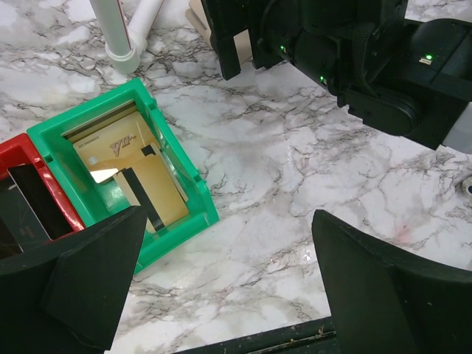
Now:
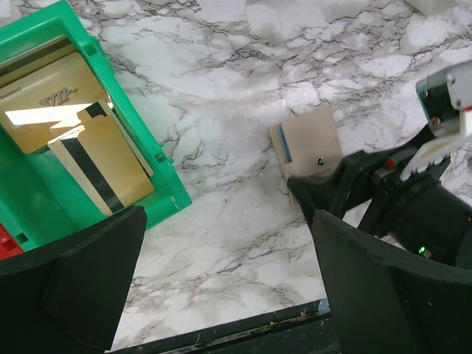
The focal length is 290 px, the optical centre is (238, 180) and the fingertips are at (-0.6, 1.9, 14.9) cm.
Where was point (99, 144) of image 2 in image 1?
[149, 176]
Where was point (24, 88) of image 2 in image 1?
[100, 137]
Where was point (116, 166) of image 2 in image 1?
[160, 193]
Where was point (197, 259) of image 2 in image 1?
[223, 272]
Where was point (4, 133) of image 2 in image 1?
[84, 169]
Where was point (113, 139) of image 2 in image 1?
[159, 172]
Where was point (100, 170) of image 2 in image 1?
[149, 196]
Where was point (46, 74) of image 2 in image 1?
[116, 127]
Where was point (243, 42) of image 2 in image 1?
[254, 100]
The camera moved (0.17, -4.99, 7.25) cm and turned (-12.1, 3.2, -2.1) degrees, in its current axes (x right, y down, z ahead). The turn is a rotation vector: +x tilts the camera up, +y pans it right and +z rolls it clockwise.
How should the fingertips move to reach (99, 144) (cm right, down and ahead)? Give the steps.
Same point in image 1: (149, 176)
Lens distortion: small
With the camera's turn undone = (149, 176) rotated by (12.1, -3.2, 2.1) degrees = (130, 109)
Disparity in y = 109 - 144 = -35 px
Pixels from centre = 109 - 180 = -71 px
Depth = (focal length * move down - pixels from centre * move ahead) / disparity = (290 * (-4.99) - (-71) * 7.25) / (-35) = (-1447.1 - (-514.75)) / (-35) = -932.35 / (-35) = 26.6 cm
Right of the camera = (x - centre x) * depth / focal length = (99 - 238) * 26.6 / 290 = -12.7 cm
Down from the camera = (y - centre y) * depth / focal length = (144 - 180) * 26.6 / 290 = -3.3 cm
From the fingertips = (right, down, depth) - fingertips = (-12.7, -3.3, 26.6) - (-0.6, 1.9, 14.9) = (-12.1, -5.2, 11.7) cm
Between the fingers? no
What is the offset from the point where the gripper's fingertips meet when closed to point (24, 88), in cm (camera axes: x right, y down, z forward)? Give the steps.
Same point in image 1: (100, 137)
Lens distortion: small
With the camera's turn undone = (100, 137) rotated by (12.1, -3.2, 2.1) degrees = (74, 63)
Disparity in x = 74 - 24 = 50 px
Pixels from centre = 74 - 238 = -164 px
Depth = (focal length * move right - pixels from centre * move ahead) / disparity = (290 * 0.17 - (-164) * 7.25) / 50 = (49.3 - (-1189)) / 50 = 1238.3 / 50 = 24.8 cm
Right of the camera ≈ -18.5 cm
Down from the camera ≈ -8.0 cm
From the fingertips = (right, down, depth) - fingertips = (-18.5, -8.0, 24.8) - (-0.6, 1.9, 14.9) = (-17.9, -9.9, 9.9) cm
Between the fingers? no
